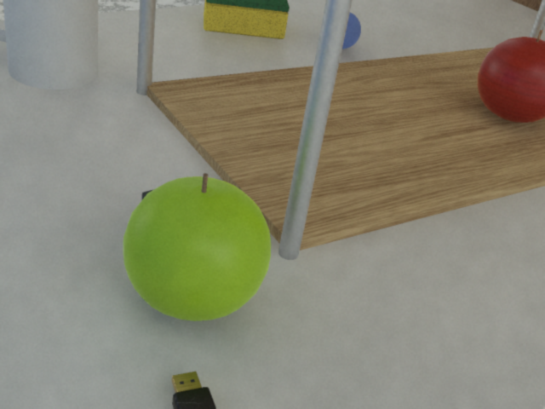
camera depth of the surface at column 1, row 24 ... 663 mm
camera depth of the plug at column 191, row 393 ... 315 mm
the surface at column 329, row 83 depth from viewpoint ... 358 mm
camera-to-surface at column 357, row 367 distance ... 355 mm
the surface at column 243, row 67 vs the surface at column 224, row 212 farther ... the surface at column 243, row 67
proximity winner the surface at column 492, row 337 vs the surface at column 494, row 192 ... the surface at column 492, row 337
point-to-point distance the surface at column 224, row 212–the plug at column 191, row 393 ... 86 mm
